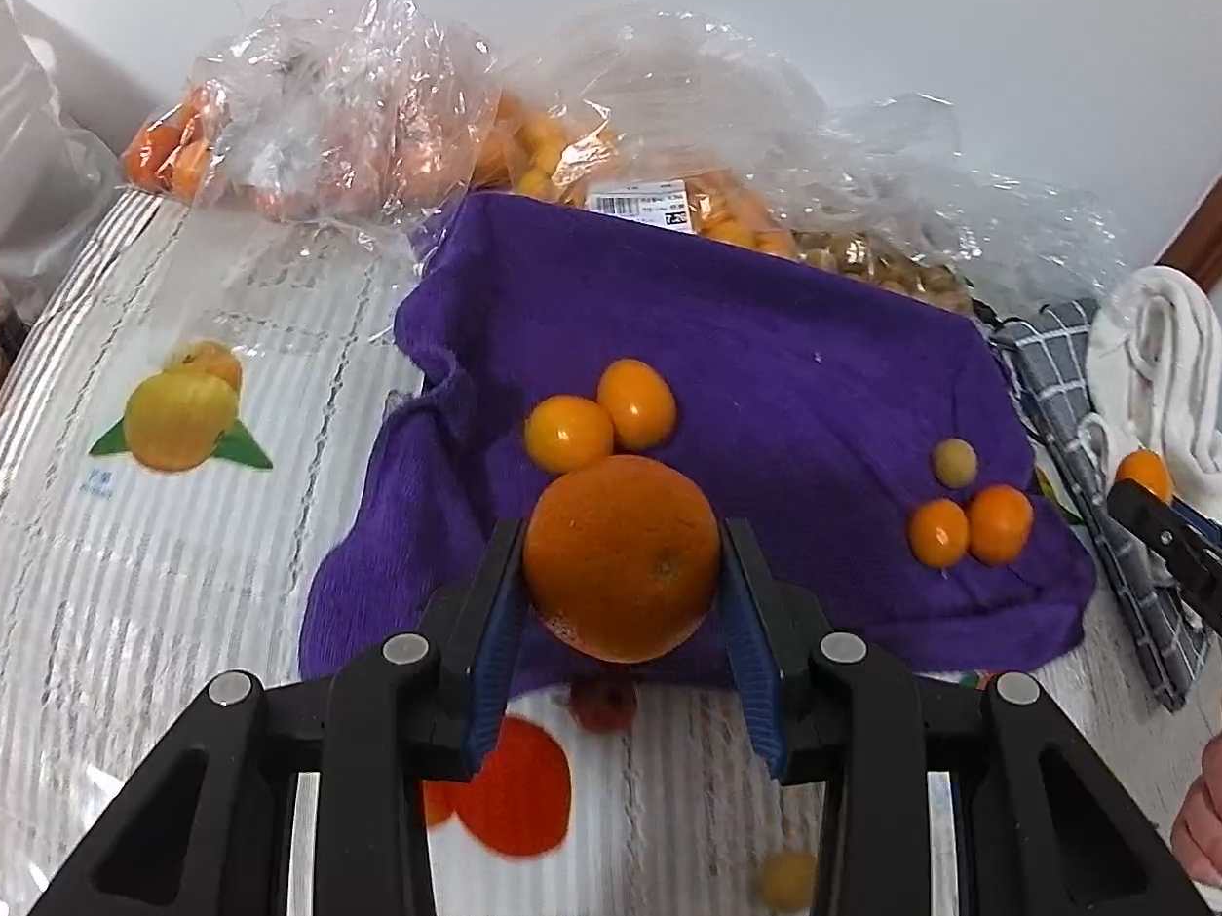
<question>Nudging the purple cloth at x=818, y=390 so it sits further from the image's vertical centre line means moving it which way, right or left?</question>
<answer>right</answer>
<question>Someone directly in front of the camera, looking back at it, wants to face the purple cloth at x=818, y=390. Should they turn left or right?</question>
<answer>left</answer>
